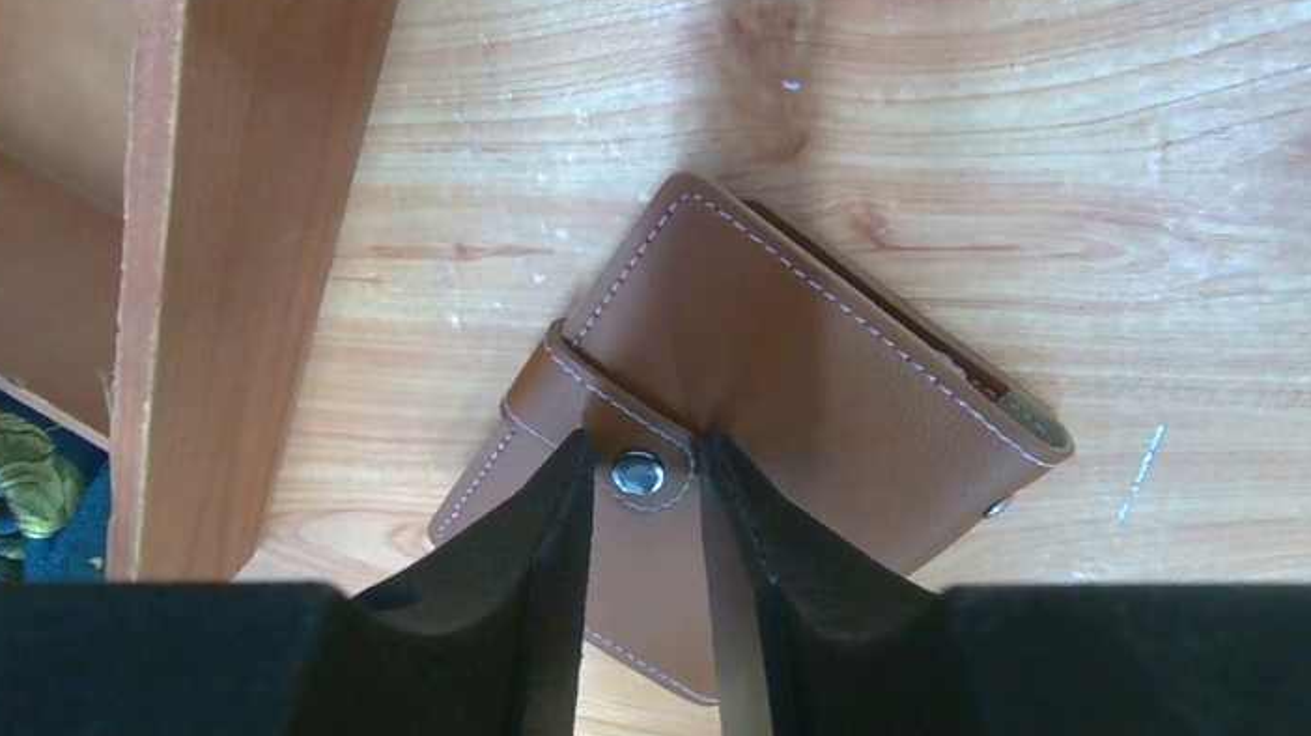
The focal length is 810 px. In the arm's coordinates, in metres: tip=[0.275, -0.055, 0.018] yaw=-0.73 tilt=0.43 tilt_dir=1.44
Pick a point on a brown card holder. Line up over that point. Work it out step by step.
Brown card holder: at (731, 333)
Going straight down, the gripper lands at: (656, 440)
Error right in the image: about 0.012 m
Error up in the image: about 0.024 m
Image right, in the arm's axes = (cos(yaw), sin(yaw)) = (cos(-0.73), sin(-0.73)) = (0.745, -0.667)
Image up, in the arm's axes = (-sin(yaw), cos(yaw)) = (0.667, 0.745)
Move = error right * image right + error up * image up = 0.012 * (0.745, -0.667) + 0.024 * (0.667, 0.745) = (0.025, 0.010) m
New position = tip + move = (0.275, -0.055) + (0.025, 0.010) = (0.300, -0.045) m
Length of the move = sqrt(0.025^2 + 0.010^2) = 0.027 m
Lined up before the move (within 0.02 m)? 0.027 >= 0.02, so no
